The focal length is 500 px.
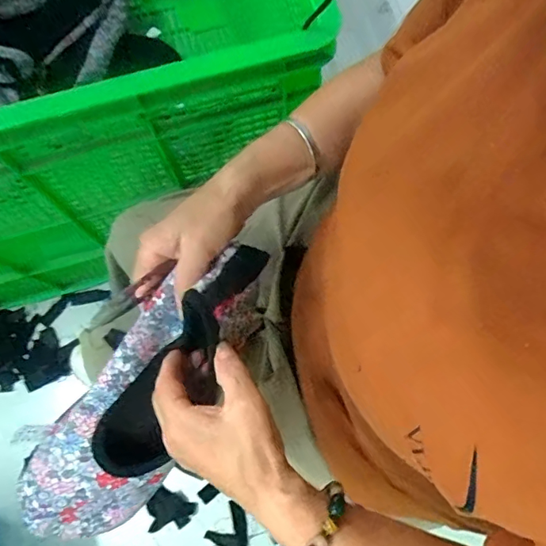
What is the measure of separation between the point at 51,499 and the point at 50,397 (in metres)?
0.652

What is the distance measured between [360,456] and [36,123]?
446 mm

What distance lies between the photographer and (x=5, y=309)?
1007mm

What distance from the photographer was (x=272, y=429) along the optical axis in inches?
12.16

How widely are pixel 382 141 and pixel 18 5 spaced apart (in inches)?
47.76

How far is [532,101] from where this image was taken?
203mm

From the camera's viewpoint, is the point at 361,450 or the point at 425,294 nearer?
the point at 425,294

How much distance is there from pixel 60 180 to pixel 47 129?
12.7 centimetres

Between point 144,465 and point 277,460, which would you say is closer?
point 277,460

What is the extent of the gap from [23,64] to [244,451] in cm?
111.9

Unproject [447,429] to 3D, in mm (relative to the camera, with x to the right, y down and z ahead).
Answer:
(77, 69, 220)

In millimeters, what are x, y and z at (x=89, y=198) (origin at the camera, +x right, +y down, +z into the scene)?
(-260, -106, 702)

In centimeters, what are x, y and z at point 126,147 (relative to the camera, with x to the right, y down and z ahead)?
(-17.8, -15.2, 60.1)

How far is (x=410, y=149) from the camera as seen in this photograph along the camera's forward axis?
0.893 feet

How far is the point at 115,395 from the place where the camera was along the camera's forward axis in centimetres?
36.4

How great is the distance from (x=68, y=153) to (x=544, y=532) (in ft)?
1.860

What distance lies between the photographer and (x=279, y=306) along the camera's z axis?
52.5 centimetres

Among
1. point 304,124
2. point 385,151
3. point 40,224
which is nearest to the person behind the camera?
point 385,151

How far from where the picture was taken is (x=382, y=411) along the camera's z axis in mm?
256

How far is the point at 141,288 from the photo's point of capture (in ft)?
1.215

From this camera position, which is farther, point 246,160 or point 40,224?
point 40,224

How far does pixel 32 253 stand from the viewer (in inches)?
31.26

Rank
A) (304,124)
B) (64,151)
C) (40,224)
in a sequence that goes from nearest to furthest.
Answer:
(304,124)
(64,151)
(40,224)
